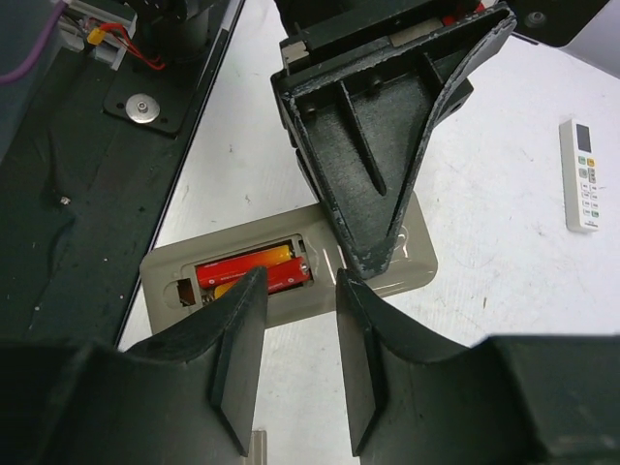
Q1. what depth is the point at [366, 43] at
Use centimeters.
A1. 15.9cm

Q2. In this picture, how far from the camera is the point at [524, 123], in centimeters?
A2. 49.5cm

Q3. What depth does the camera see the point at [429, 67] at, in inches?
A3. 6.1in

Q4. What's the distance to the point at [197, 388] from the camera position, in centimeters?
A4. 6.2cm

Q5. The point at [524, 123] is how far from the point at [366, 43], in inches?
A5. 16.9in

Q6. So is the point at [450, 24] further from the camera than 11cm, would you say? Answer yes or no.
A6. Yes

